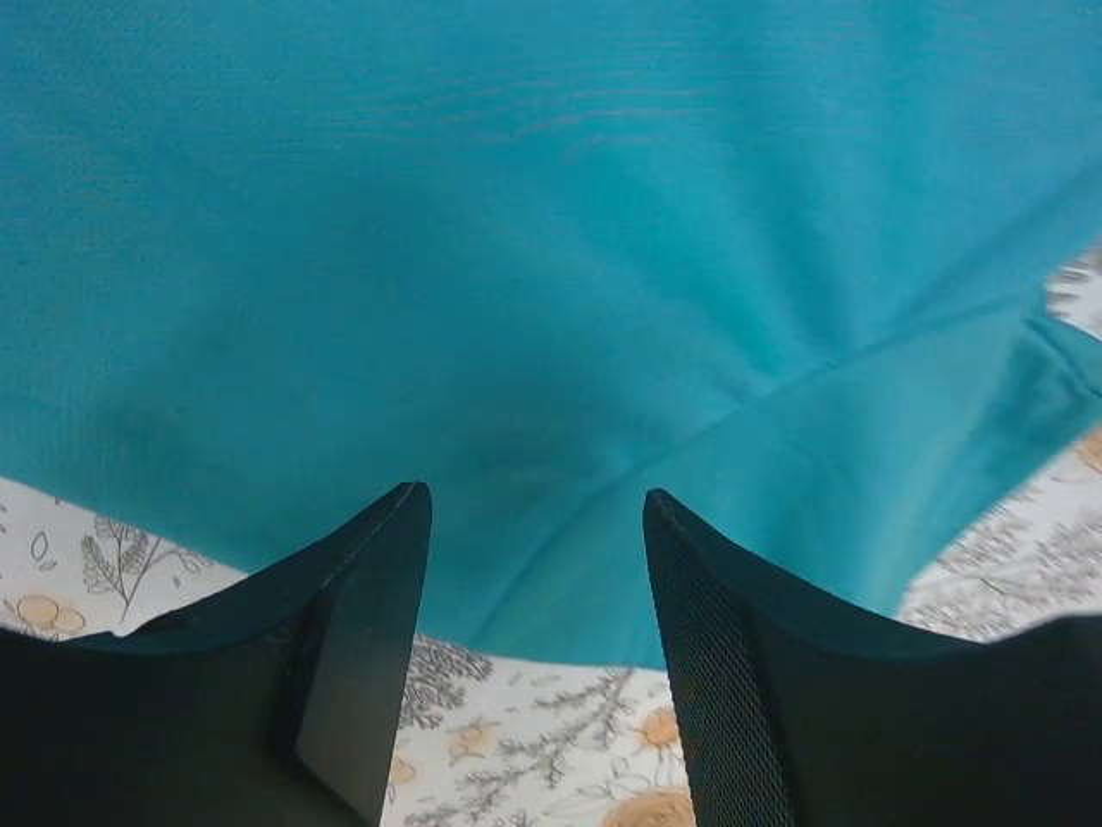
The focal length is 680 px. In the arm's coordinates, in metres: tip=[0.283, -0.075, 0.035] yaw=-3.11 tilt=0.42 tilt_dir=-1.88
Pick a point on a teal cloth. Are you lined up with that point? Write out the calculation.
Teal cloth: pixel (544, 259)
Spot straight below the gripper: (519, 451)
Error right in the picture: about 0.007 m
Error up in the picture: about 0.048 m
Picture right, in the arm's axes = (cos(yaw), sin(yaw)) = (cos(-3.11), sin(-3.11)) = (-1.000, -0.032)
Picture up, in the arm's axes = (-sin(yaw), cos(yaw)) = (0.032, -1.000)
Move = error right * picture right + error up * picture up = 0.007 * (-1.000, -0.032) + 0.048 * (0.032, -1.000) = (-0.005, -0.048) m
Goal = tip + move = (0.283, -0.075) + (-0.005, -0.048) = (0.278, -0.123) m
Length of the move = sqrt((-0.005)^2 + (-0.048)^2) = 0.048 m
Lined up (within 0.02 m)? 0.048 >= 0.02, so no
